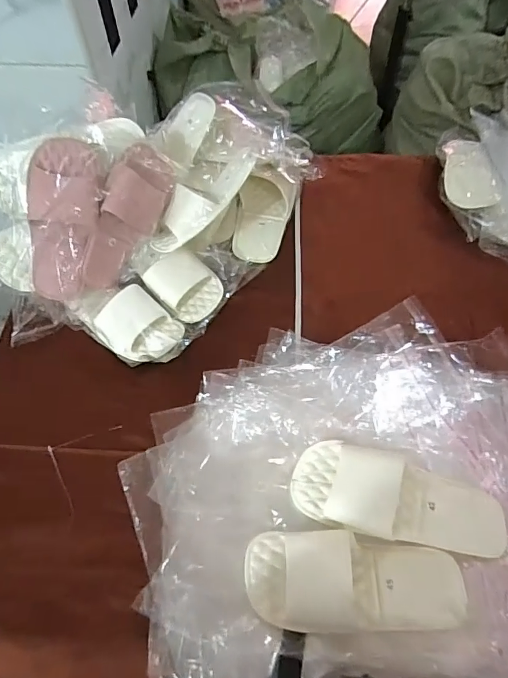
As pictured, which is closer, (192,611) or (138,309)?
(192,611)

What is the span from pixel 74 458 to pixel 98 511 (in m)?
0.079

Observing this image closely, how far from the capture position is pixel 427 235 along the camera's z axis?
757mm

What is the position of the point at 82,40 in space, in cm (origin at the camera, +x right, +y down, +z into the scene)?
(-44.4, -77.5, 111.3)

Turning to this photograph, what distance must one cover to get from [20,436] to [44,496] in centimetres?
10.1

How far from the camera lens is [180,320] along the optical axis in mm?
698

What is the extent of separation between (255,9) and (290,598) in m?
2.247

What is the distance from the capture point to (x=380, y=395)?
56.0 centimetres

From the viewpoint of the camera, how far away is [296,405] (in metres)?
0.564

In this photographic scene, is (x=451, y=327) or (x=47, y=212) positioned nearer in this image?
(x=47, y=212)

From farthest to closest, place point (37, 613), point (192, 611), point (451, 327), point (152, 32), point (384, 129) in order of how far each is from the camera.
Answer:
point (384, 129) → point (152, 32) → point (451, 327) → point (37, 613) → point (192, 611)

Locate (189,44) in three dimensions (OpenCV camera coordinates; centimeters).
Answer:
(-24.4, -111.0, 161.9)

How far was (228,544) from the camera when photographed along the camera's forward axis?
484 mm

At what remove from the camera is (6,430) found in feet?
1.968

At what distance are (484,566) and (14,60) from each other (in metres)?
1.496

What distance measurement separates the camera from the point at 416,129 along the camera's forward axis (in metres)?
1.688

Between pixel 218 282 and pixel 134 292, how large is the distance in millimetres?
141

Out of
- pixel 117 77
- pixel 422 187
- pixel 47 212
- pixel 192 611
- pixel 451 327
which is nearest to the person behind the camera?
pixel 192 611

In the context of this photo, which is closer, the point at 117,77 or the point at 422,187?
the point at 422,187

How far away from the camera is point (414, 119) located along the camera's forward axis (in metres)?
1.684

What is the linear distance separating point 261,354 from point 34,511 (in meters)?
0.364

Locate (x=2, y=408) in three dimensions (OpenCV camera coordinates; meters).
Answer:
(-0.363, 0.100, 0.619)

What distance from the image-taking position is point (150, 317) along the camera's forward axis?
0.671m
